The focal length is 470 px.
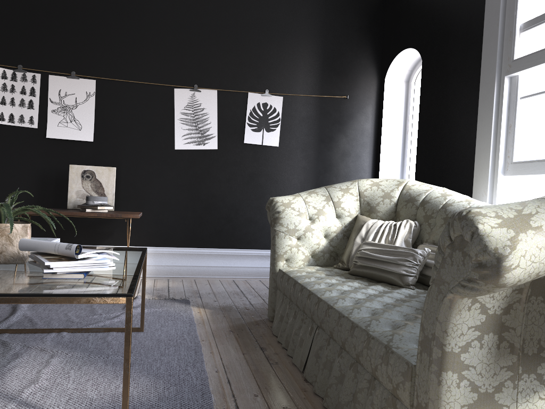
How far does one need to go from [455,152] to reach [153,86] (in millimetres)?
3149

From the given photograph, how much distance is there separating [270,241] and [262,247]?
4.3 inches

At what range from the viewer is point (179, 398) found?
2147 millimetres

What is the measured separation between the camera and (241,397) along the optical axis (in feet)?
7.25

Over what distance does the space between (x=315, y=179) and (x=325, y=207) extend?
76.0 inches

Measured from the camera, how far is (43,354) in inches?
103

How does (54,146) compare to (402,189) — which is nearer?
(402,189)

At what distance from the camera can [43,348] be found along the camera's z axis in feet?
8.81

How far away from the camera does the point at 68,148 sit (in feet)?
16.1

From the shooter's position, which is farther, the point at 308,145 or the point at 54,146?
the point at 308,145

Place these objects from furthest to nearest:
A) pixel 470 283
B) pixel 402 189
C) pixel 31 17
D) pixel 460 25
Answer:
pixel 31 17, pixel 460 25, pixel 402 189, pixel 470 283

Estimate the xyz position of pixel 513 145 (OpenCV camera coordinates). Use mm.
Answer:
(1729, -490, 3387)

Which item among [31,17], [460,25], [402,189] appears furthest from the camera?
[31,17]

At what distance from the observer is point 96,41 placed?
493 cm

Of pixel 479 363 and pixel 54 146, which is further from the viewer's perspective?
pixel 54 146

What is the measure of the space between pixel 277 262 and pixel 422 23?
9.86ft

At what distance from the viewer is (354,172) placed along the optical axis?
18.5 feet

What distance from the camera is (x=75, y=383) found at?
2.25 meters

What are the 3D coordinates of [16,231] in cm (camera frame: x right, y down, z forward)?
(-118, 8, 218)

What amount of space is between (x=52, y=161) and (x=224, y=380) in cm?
350

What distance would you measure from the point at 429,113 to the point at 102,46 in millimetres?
3421

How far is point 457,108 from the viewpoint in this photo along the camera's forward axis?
4.14 metres

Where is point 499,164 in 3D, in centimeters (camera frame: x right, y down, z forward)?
(166, -36, 345)
